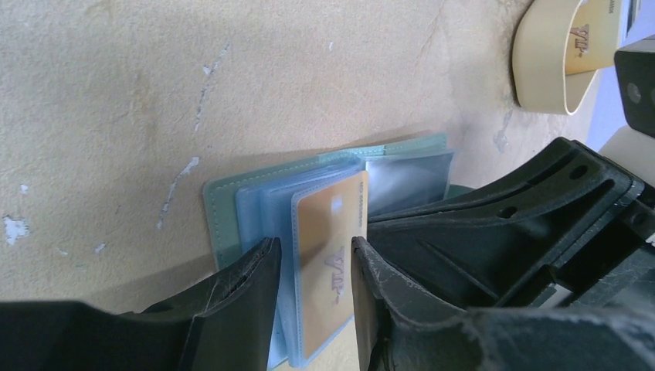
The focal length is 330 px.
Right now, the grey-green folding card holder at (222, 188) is 4.7 cm from the gripper tips.
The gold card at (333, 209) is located 2.3 cm from the end effector's fingertips.
